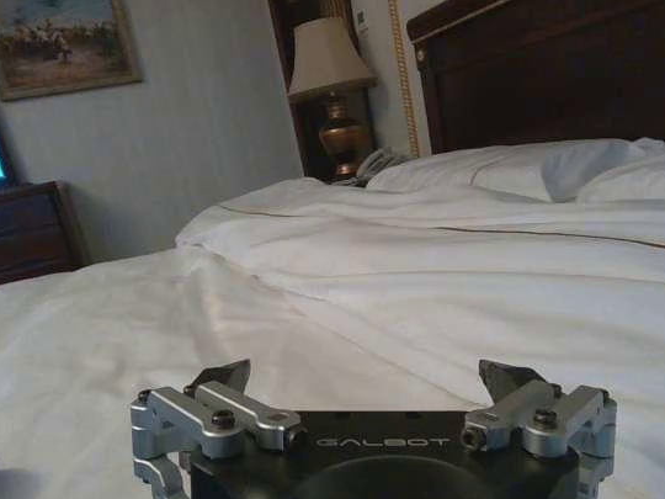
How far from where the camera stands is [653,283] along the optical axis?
305mm

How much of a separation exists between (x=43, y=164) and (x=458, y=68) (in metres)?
2.53

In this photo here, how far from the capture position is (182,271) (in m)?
1.02

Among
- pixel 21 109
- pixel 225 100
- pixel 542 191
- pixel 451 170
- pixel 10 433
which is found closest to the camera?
pixel 10 433

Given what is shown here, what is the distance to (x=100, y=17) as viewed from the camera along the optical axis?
9.719 feet

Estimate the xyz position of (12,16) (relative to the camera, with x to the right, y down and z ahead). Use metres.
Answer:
(-1.823, -1.330, 2.793)

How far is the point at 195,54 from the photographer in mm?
3207

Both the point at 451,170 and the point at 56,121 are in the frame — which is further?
the point at 56,121

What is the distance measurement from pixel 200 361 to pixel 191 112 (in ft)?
9.88

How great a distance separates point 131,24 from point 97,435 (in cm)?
321.9

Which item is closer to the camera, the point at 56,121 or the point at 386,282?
the point at 386,282

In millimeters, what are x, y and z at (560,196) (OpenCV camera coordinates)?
(495, -115, 1031)

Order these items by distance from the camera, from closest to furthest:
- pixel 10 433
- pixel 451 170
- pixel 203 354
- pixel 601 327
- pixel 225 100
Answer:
pixel 601 327, pixel 10 433, pixel 203 354, pixel 451 170, pixel 225 100

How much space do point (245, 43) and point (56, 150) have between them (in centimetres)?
140.5

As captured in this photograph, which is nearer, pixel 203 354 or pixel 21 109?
pixel 203 354

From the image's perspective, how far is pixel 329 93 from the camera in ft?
7.25

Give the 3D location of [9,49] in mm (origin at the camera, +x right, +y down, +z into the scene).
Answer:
(-1855, -1146, 2804)

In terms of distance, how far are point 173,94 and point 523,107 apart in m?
2.42

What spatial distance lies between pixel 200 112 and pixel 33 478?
3.15m

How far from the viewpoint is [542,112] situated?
1.44 metres

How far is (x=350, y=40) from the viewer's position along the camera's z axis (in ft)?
7.31

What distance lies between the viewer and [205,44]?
322.4cm

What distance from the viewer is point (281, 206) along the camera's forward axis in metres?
1.25
